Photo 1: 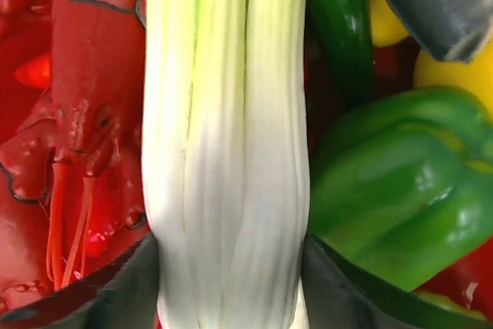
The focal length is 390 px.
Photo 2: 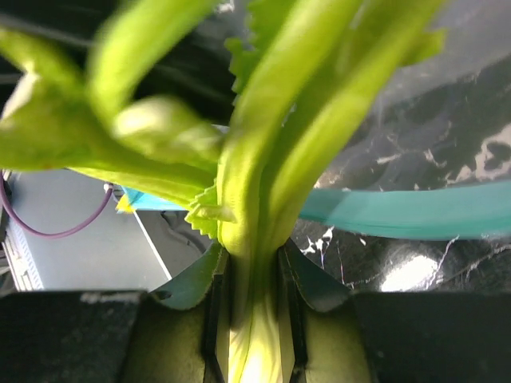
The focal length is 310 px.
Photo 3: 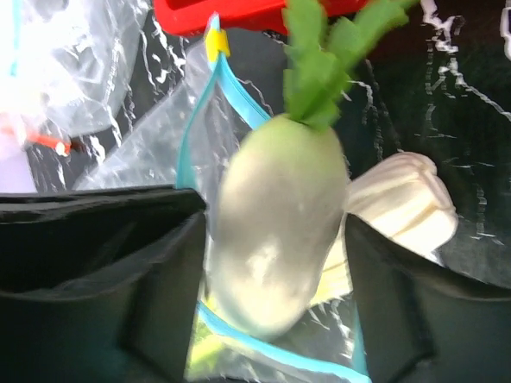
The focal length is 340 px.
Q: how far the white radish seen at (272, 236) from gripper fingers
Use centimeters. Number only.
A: 1.9
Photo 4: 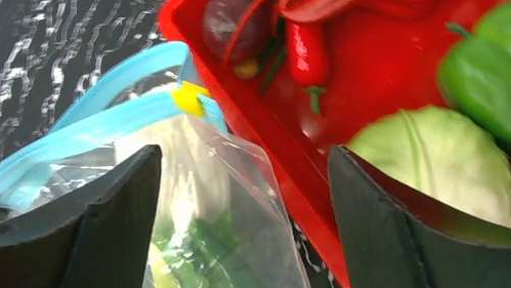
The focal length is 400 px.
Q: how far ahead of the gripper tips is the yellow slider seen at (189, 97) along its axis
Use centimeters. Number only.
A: 1.5
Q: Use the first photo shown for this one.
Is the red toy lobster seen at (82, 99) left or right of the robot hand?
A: left
